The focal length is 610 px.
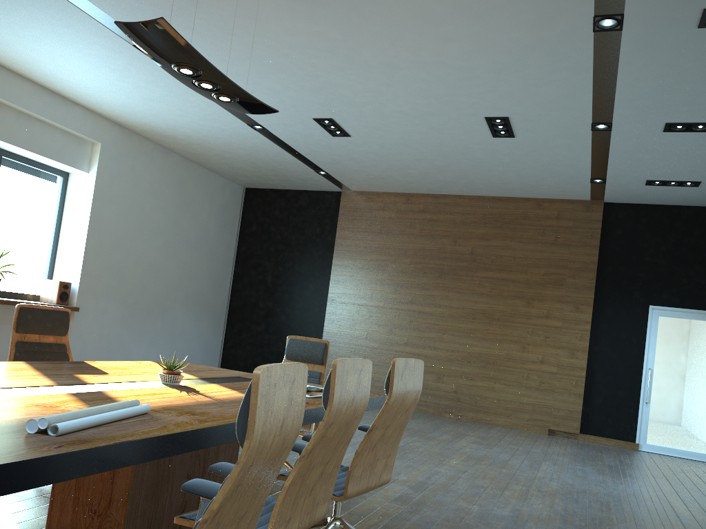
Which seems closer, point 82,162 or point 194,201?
point 82,162

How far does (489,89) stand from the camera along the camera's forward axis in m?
5.92

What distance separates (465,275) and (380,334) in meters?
1.77

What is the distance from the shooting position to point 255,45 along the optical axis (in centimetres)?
562

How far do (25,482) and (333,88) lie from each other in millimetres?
5544

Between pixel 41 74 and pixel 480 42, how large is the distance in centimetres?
513

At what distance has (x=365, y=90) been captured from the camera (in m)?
6.35

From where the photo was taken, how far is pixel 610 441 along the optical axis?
9.16 meters

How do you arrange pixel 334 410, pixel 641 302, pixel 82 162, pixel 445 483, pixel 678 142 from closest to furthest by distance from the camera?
pixel 334 410 → pixel 445 483 → pixel 678 142 → pixel 82 162 → pixel 641 302

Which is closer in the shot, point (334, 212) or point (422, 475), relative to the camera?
point (422, 475)

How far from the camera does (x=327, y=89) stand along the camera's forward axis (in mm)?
6467

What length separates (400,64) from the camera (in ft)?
18.5

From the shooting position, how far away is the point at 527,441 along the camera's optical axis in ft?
27.7

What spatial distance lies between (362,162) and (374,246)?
2.04m

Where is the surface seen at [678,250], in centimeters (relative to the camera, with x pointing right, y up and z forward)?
(487, 63, 912)

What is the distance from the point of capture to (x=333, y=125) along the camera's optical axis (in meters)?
7.58

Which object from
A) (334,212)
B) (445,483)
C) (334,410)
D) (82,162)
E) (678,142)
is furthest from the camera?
(334,212)

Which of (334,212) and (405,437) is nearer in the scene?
(405,437)

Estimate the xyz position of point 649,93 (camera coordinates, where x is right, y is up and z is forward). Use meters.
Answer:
(2.70, 1.82, 5.57)

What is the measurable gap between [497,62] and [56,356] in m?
4.31

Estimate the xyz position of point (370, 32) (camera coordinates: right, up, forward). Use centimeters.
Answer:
(15, 218, 511)

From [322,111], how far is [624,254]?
5292 mm

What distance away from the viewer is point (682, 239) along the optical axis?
29.9 ft
